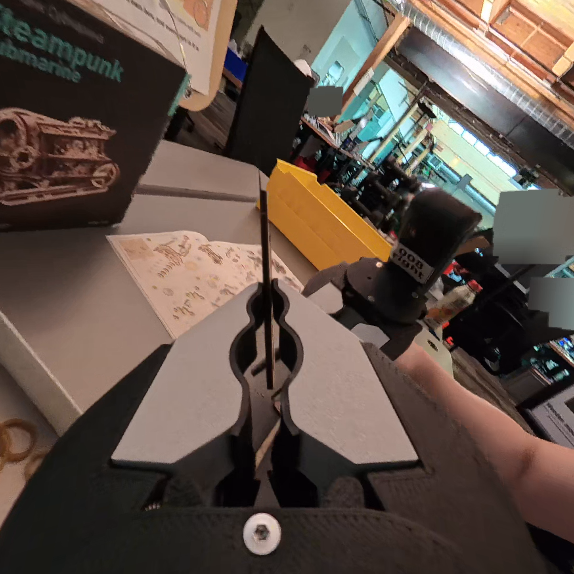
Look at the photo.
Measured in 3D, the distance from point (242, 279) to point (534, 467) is 42 centimeters.
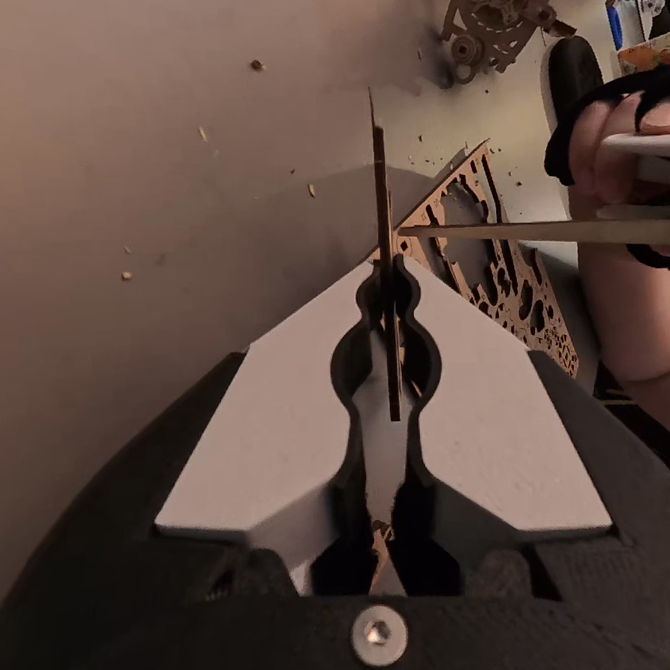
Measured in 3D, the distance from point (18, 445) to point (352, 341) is 6 centimeters.
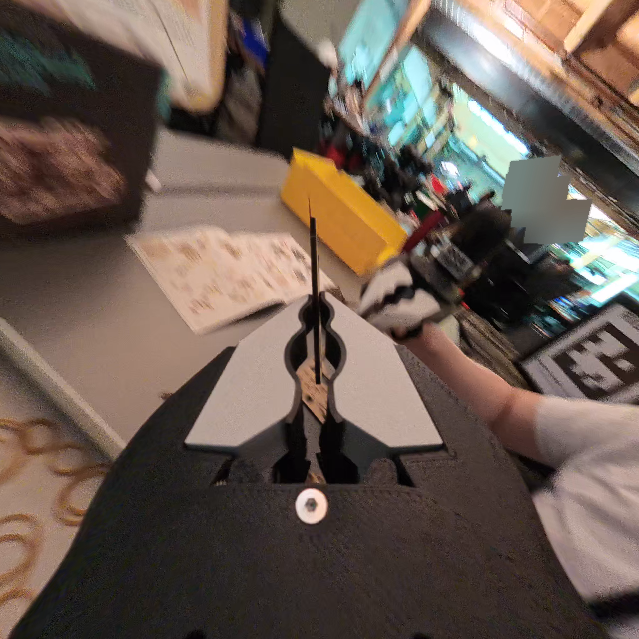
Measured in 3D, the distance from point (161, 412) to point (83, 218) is 30 centimeters.
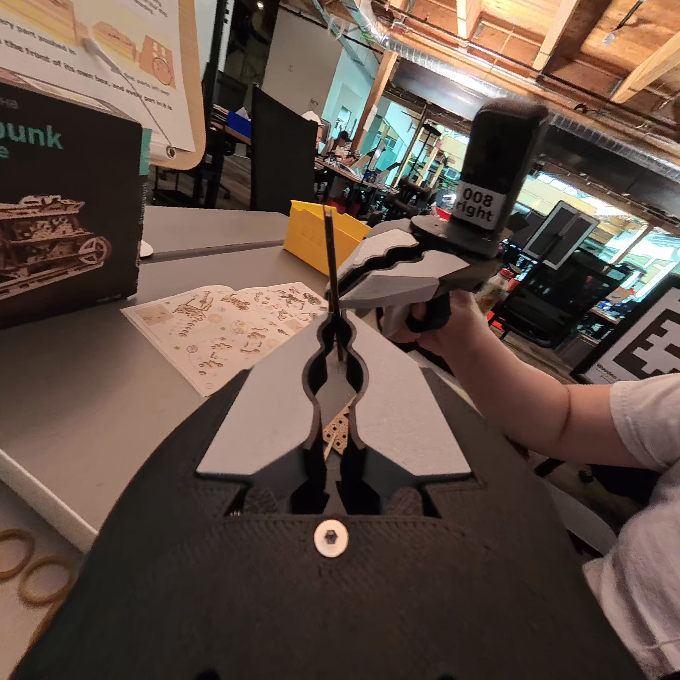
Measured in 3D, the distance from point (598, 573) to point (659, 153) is 653 centimeters.
